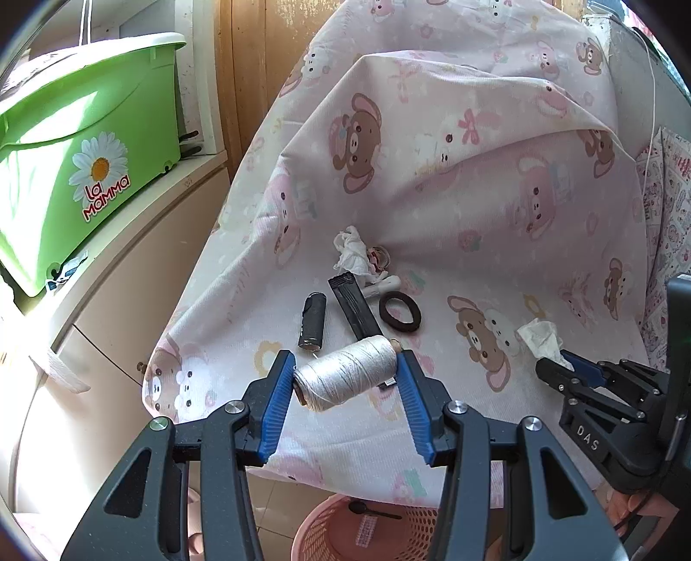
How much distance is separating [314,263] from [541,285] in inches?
10.10

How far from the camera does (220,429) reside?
0.065 meters

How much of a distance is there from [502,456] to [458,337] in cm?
15.4

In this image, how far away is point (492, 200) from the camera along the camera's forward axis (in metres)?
0.200

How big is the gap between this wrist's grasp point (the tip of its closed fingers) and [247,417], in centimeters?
6.5

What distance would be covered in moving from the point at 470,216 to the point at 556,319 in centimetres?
15.5

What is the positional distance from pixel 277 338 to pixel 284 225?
0.310ft

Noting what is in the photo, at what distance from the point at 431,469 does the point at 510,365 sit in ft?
0.368

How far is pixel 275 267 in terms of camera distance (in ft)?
0.745

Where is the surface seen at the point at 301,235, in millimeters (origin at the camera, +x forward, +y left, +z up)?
(243, 39, 49)

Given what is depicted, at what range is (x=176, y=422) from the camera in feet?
0.479

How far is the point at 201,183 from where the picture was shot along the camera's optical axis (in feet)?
1.403

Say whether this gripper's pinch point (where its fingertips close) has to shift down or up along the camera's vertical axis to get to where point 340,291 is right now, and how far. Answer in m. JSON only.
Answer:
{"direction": "up", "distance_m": 0.032}

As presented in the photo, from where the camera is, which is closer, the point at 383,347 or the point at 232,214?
the point at 383,347

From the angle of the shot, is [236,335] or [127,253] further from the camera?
[127,253]

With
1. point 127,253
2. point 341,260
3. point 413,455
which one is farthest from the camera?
point 127,253

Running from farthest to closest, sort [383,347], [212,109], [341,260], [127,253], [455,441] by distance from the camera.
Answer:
[212,109] > [127,253] > [341,260] > [383,347] > [455,441]

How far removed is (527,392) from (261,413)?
8.20 inches

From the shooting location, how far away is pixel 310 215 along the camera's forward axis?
0.245 meters

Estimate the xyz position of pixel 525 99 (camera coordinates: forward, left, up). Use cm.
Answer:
(13.1, -14.4, 14.9)

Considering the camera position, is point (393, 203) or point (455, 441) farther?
point (393, 203)

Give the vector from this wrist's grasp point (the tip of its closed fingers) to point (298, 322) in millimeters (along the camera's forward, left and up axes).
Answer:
(82, 37, 7)

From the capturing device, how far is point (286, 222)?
22.0 centimetres

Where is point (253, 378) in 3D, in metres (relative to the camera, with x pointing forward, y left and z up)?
(0.177, 0.065, -0.066)

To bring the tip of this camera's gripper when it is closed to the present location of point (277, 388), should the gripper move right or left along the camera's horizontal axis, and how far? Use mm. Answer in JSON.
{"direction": "left", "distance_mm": 24}

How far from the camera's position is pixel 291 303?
0.223 m

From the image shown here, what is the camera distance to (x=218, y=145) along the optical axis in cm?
43.1
